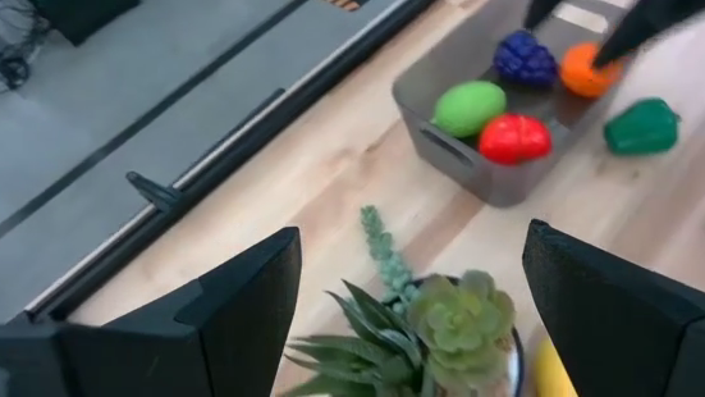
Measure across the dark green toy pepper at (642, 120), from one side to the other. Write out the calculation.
Actual size ≈ 4.6 cm
Edges: (642, 100), (642, 155)
Size in pixels = 155 − 100 = 55 px
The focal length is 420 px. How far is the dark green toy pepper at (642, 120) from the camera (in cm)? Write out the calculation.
Depth = focal length × actual size / size in pixels = 420 × 4.6 / 55 = 35.1 cm
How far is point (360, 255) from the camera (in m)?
0.371
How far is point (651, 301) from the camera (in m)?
0.064
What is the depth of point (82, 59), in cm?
225.4
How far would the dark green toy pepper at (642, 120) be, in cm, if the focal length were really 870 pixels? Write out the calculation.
Depth = focal length × actual size / size in pixels = 870 × 4.6 / 55 = 72.8 cm
